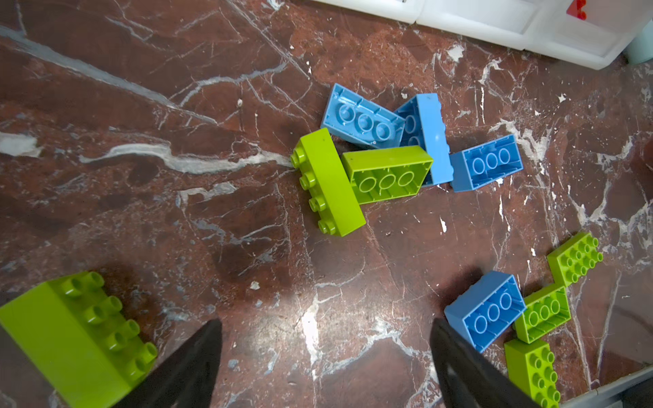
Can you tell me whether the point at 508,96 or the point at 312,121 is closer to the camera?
the point at 312,121
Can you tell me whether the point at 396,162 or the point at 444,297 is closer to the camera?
the point at 396,162
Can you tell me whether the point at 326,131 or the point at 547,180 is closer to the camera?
the point at 326,131
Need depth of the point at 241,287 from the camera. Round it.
approximately 15 centimetres
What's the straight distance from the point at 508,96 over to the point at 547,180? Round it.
approximately 10 centimetres
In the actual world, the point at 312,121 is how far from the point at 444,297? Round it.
approximately 18 centimetres
